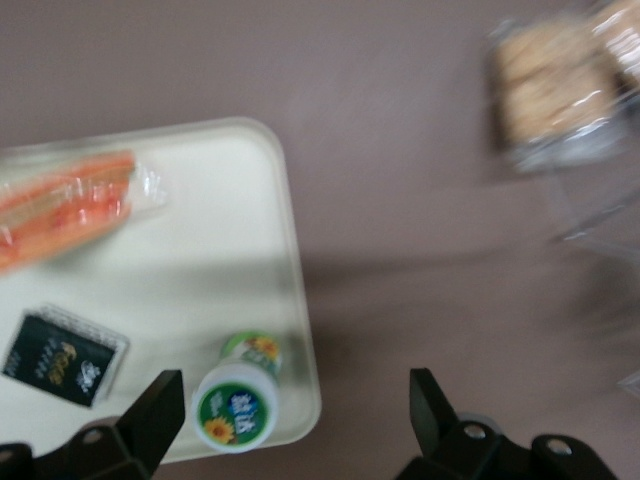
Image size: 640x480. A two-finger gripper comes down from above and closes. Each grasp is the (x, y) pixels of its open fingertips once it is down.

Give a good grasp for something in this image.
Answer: [[187, 373], [294, 403]]

